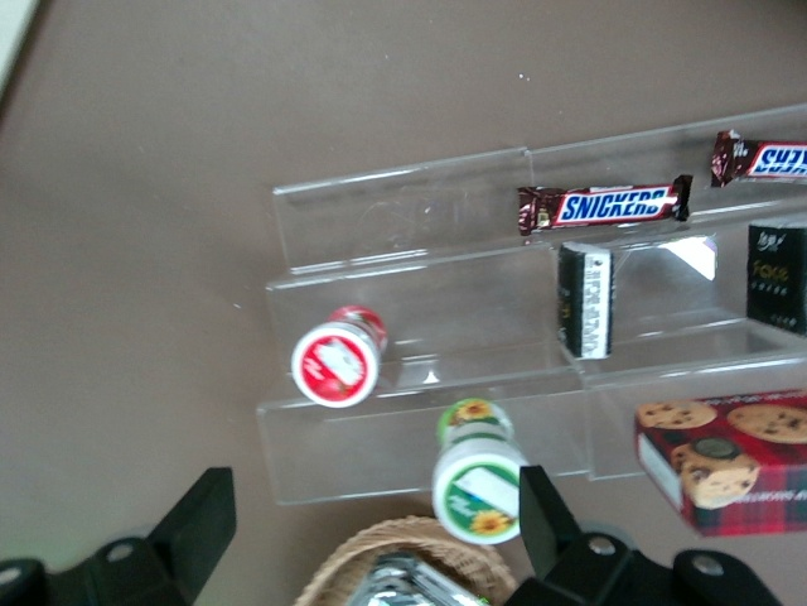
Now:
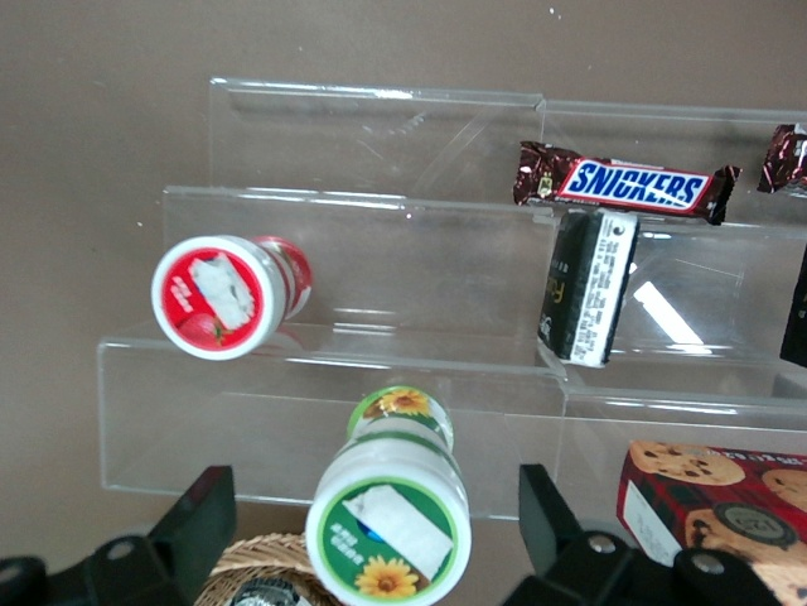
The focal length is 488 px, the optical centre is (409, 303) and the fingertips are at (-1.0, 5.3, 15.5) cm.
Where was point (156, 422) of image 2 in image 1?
[307, 454]
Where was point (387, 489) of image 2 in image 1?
[479, 469]
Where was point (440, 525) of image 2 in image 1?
[514, 485]
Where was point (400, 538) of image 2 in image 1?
[492, 497]
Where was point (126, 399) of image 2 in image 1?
[283, 443]
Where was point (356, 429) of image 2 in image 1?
[446, 435]
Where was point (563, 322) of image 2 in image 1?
[572, 331]
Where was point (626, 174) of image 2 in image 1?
[603, 198]
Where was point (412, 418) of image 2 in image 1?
[482, 421]
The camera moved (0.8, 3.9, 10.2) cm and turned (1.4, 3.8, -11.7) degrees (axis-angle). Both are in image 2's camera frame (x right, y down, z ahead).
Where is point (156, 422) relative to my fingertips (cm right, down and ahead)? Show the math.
Match in image 1: (307, 454)
Lens distortion: small
Corrected for the turn = (307, 454) rotated by (-1.4, -3.8, 11.7) degrees = (241, 442)
Shift in x = 241 − 156 = 85 px
Pixels from centre = 241 − 409 = -168 px
Depth = (focal length × move right − pixels from centre × move ahead) / shift = (488 × 0.8 − (-168) × 10.2) / 85 = (390.4 − (-1713.6)) / 85 = 2104 / 85 = 24.8 cm
Right of the camera = (x − centre x) × depth / focal length = (156 − 409) × 24.8 / 488 = -12.9 cm
Down from the camera = (y − centre y) × depth / focal length = (422 − 303) × 24.8 / 488 = 6.0 cm
From the fingertips = (right, down, depth) − fingertips = (-12.9, 6.0, 24.8) − (-1.0, 5.3, 15.5) = (-11.9, 0.7, 9.3) cm
Is that point where the fingertips would close? no
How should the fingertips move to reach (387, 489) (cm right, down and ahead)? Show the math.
Match in image 1: (479, 469)
Lens distortion: small
Corrected for the turn = (479, 469) rotated by (-1.4, -3.8, 11.7) degrees = (411, 489)
Shift in x = 411 − 387 = 24 px
Pixels from centre = 411 − 409 = 2 px
Depth = (focal length × move right − pixels from centre × move ahead) / shift = (488 × 0.8 − 2 × 10.2) / 24 = (390.4 − 20.4) / 24 = 370 / 24 = 15.4 cm
Right of the camera = (x − centre x) × depth / focal length = (387 − 409) × 15.4 / 488 = -0.7 cm
Down from the camera = (y − centre y) × depth / focal length = (489 − 303) × 15.4 / 488 = 5.9 cm
From the fingertips = (right, down, depth) − fingertips = (-0.7, 5.9, 15.4) − (-1.0, 5.3, 15.5) = (0.3, 0.6, -0.1) cm
Is that point where the fingertips would close? yes
